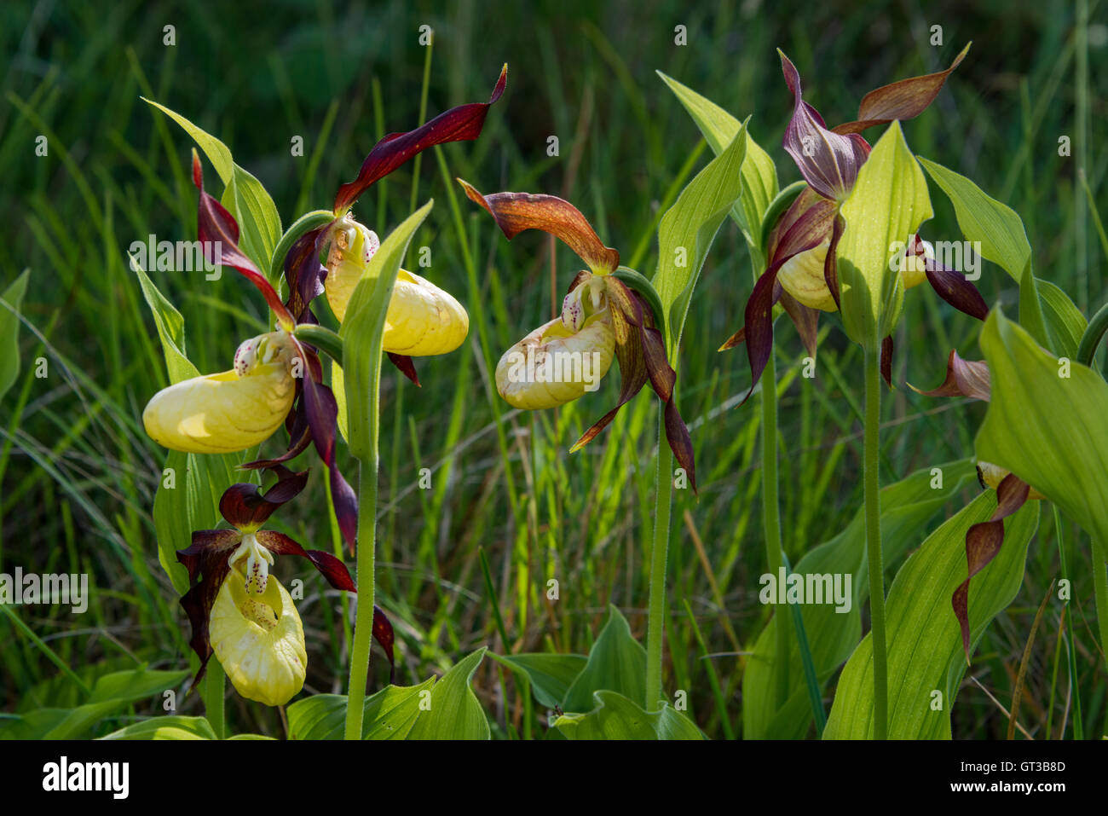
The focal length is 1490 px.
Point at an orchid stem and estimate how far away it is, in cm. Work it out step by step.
Position in the image: (876, 543)
Edge pixels: (867, 347), (880, 737)
Size in pixels = sqrt((880 - 867)^2 + (737 - 347)^2) = 390 px
Physical size: about 10.1 cm
Distance from the camera = focal length * physical size / size in pixels = 1490 * 10.1 / 390 = 38.6 cm
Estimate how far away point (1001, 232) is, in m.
0.39
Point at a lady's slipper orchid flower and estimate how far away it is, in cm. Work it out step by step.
Position in the image: (253, 380)
Edge pixels: (193, 154), (353, 546)
Size in pixels = sqrt((353 - 193)^2 + (546 - 154)^2) = 423 px
Physical size: about 10.7 cm
Distance from the camera = focal length * physical size / size in pixels = 1490 * 10.7 / 423 = 37.7 cm
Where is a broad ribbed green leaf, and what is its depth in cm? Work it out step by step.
Position in the image: (178, 465)
Edge pixels: (132, 258), (185, 591)
Size in pixels = sqrt((185 - 132)^2 + (591 - 258)^2) = 337 px
Physical size: about 9.4 cm
Distance from the camera = focal length * physical size / size in pixels = 1490 * 9.4 / 337 = 41.6 cm
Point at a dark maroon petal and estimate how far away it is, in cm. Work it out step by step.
Position in the image: (654, 369)
Edge pixels: (617, 279), (695, 491)
Size in pixels = sqrt((695 - 617)^2 + (491 - 279)^2) = 226 px
Physical size: about 6.1 cm
Distance from the camera = focal length * physical size / size in pixels = 1490 * 6.1 / 226 = 40.2 cm
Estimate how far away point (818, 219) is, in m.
0.40
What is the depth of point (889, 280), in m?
0.38
